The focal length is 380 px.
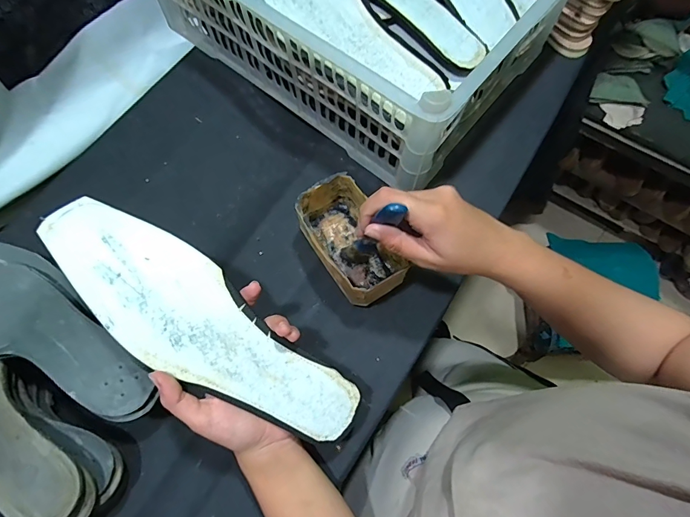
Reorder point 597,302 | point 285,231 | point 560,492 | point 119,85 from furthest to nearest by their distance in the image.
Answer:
1. point 119,85
2. point 285,231
3. point 597,302
4. point 560,492

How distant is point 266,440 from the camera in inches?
12.28

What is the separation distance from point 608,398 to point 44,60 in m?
0.775

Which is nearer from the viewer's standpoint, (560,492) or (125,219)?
(560,492)

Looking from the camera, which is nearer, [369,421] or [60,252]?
[60,252]

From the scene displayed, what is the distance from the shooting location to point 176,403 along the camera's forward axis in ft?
0.920

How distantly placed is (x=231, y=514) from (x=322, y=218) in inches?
12.05

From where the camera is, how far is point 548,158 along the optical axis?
1073mm

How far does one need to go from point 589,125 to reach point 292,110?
69.1 cm

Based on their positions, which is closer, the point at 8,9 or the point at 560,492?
the point at 560,492

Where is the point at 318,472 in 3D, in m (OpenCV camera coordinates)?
(-0.023, 0.186, 0.332)

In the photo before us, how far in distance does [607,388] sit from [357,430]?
8.71 inches

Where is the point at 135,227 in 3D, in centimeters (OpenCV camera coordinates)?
(-16.6, -2.5, 30.3)

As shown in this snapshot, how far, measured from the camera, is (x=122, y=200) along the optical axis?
1.452 feet

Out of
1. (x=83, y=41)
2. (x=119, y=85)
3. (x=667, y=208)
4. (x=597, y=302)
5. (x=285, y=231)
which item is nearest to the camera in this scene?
(x=597, y=302)

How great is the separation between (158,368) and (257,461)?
110mm

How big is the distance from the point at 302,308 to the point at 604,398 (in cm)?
27.5

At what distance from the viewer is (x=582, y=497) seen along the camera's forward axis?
19.7cm

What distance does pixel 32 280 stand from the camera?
1.189 feet

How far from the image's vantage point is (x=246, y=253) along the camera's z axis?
0.435 metres

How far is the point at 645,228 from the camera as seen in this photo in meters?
1.152

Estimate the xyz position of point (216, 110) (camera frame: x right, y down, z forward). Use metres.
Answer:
(-0.166, -0.191, 0.494)

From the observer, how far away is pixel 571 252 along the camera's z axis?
1.045 m
